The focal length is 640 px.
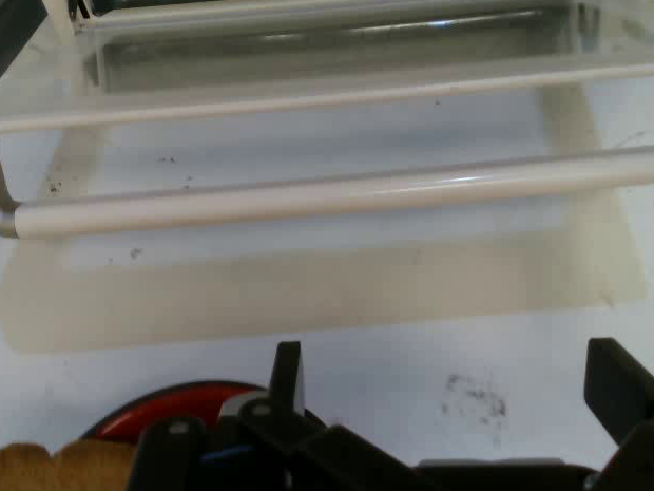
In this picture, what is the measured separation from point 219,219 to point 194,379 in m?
0.118

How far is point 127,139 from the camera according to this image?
1.627 feet

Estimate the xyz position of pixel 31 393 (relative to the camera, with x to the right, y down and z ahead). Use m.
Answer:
(-0.173, 0.087, 0.377)

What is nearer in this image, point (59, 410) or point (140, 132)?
point (59, 410)

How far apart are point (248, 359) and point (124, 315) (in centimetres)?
8.7

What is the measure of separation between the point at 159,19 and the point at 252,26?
0.073m

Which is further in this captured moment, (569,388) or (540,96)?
(540,96)

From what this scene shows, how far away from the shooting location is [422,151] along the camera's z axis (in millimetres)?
471

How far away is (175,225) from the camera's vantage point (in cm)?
30.7

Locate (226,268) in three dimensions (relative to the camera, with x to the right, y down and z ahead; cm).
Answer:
(-6.6, 1.5, 42.0)

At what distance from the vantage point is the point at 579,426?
0.346 m

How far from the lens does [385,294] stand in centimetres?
40.1

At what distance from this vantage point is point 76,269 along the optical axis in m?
0.426

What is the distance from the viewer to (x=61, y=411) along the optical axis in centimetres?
36.9

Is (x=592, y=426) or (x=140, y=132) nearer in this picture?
(x=592, y=426)

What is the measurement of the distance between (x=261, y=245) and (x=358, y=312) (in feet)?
0.273

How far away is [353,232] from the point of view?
1.413 ft
